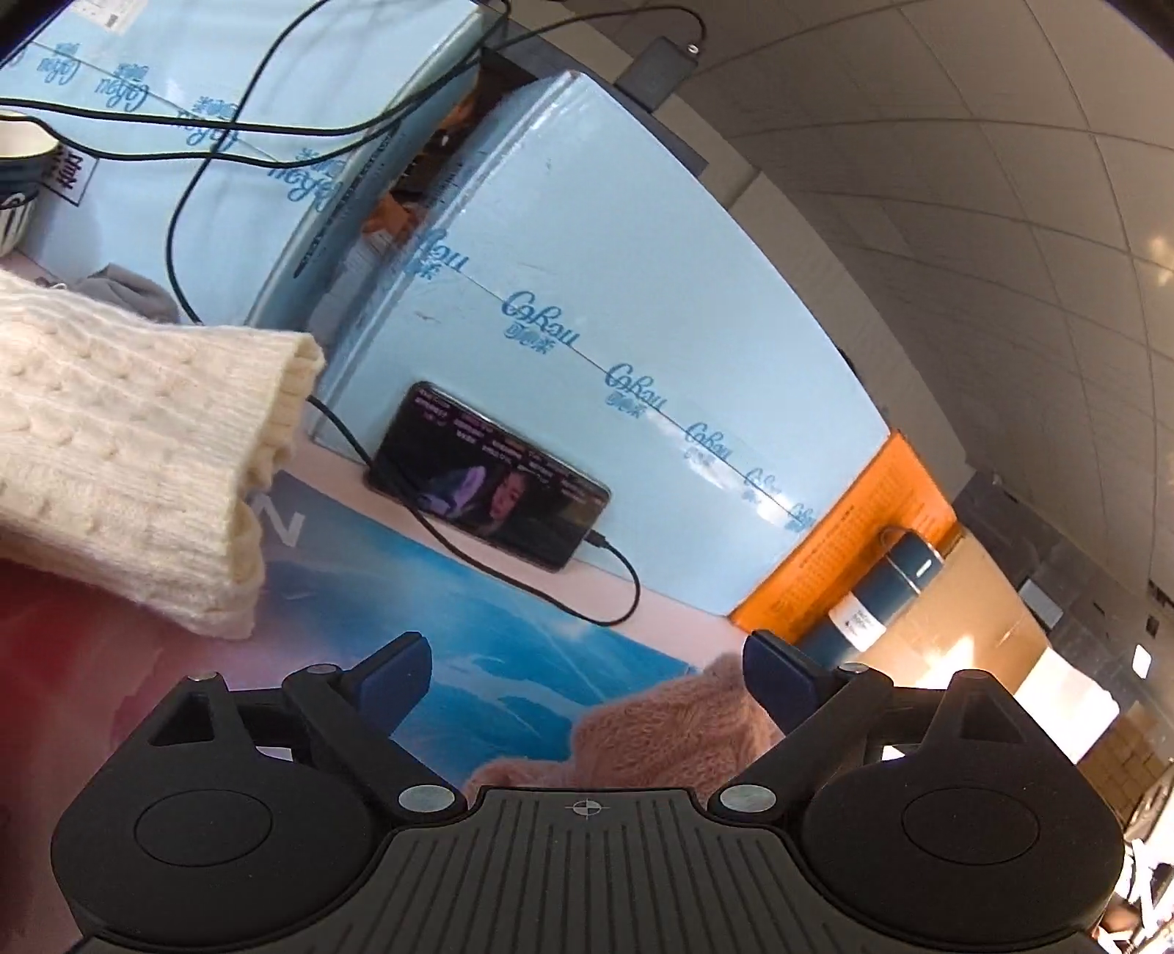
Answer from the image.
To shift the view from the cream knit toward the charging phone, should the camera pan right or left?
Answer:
right
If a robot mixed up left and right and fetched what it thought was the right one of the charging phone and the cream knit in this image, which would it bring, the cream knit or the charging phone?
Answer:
the cream knit
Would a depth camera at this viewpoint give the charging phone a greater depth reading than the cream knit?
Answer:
yes
